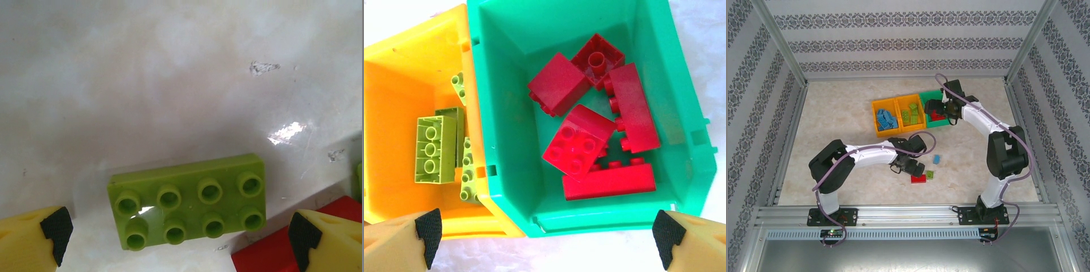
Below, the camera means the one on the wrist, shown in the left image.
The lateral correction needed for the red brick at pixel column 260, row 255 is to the right.
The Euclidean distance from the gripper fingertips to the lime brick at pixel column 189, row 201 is 0.01 meters.
